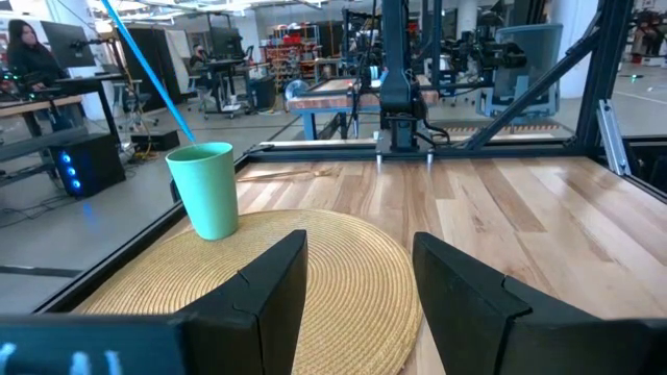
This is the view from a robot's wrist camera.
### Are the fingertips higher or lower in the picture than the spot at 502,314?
higher

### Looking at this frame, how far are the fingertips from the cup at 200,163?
approximately 35.8 cm

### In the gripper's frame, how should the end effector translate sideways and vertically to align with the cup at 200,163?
17.8 cm left / 5.4 cm down

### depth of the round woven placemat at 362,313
approximately 32.4 cm

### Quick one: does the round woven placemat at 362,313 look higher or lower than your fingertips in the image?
lower

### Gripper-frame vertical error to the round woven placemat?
16.6 cm down

